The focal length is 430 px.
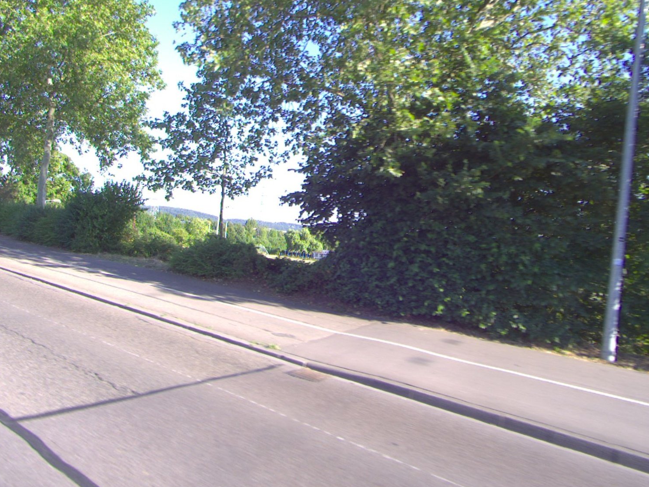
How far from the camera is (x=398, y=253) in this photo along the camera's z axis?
9.42 metres

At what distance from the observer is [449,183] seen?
8.97m

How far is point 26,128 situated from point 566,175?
26421mm

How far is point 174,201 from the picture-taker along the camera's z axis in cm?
1497

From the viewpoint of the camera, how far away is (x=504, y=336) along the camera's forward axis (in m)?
8.79

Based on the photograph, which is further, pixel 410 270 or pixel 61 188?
pixel 61 188

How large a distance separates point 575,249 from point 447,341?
326 cm

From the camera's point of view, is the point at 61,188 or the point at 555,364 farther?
the point at 61,188

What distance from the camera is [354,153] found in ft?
32.6

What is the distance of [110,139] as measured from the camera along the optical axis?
21.6m

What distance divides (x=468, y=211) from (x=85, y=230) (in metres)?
15.2

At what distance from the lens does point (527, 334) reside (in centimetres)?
864

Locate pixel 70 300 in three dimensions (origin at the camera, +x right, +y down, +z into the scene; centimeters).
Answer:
(-499, 108, 844)

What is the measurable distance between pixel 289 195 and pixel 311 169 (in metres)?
1.25

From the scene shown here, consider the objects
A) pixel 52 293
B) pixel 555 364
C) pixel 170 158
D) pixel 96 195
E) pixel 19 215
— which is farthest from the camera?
pixel 19 215

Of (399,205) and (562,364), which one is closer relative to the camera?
(562,364)

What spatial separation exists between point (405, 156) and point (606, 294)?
17.3ft

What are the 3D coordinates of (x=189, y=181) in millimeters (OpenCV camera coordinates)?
(-4756, -2101, 15098)

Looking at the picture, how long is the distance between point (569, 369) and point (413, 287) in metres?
3.52

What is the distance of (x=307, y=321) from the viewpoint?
8.77 meters

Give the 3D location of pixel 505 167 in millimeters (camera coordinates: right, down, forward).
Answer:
(3331, -1342, 7929)

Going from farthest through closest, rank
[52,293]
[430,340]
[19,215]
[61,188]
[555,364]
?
[61,188]
[19,215]
[52,293]
[430,340]
[555,364]

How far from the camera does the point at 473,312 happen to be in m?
9.11
